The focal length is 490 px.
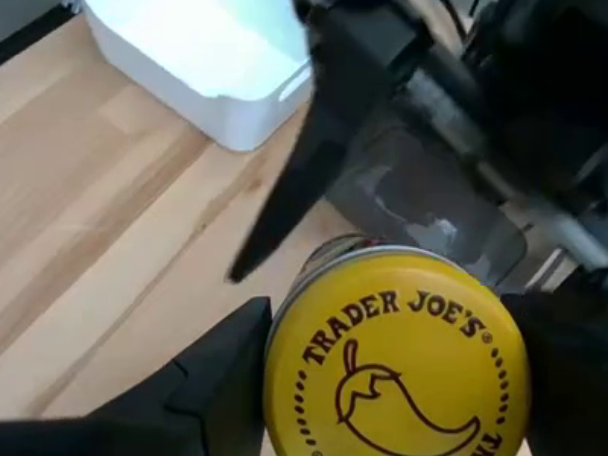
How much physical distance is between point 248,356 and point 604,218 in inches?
4.64

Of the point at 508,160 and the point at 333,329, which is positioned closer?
the point at 333,329

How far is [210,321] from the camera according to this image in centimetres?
37.0

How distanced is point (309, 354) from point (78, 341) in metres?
0.32

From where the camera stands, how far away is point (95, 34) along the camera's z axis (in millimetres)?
425

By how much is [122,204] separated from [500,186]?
0.32m

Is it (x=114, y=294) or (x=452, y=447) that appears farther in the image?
(x=114, y=294)

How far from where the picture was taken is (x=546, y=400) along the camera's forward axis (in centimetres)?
7.9

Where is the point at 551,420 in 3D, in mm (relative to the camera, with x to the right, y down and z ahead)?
(40, 31, 77)

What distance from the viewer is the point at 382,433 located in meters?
0.08

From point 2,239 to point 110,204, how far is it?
0.252ft

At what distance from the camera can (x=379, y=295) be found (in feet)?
0.26

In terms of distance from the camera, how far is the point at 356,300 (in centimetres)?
7.8

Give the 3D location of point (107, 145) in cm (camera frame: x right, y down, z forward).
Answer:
(-16.1, -6.8, 41.9)

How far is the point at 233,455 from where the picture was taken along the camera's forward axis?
75 mm

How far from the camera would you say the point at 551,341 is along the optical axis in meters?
0.08

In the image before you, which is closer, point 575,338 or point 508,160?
point 575,338

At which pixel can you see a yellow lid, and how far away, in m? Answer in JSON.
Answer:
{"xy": [399, 367], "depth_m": 0.079}
